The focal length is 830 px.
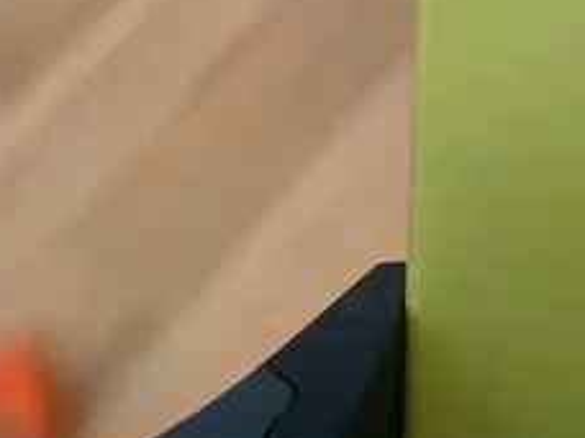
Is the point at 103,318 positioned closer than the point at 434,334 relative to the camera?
No

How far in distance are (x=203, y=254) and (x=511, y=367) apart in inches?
8.13

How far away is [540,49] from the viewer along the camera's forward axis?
0.09m

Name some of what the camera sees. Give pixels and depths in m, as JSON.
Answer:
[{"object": "light-green block", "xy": [542, 229], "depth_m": 0.084}]

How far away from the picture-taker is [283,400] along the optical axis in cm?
7.0

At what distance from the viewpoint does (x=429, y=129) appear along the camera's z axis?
8.8 centimetres

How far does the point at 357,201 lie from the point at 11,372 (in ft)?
0.39

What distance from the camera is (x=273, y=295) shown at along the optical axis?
0.917 ft

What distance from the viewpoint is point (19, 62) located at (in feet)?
1.01

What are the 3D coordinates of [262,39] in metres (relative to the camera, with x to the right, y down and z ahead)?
(-0.010, -0.066, 0.309)

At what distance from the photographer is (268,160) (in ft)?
0.97

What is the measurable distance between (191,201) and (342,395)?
224 millimetres

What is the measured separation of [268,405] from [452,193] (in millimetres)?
31

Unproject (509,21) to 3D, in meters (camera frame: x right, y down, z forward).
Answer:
(0.023, -0.021, 0.087)

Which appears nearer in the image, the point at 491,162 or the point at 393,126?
the point at 491,162

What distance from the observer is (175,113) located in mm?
301

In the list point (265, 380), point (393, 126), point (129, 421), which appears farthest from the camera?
point (393, 126)

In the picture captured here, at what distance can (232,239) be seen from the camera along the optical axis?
0.29m
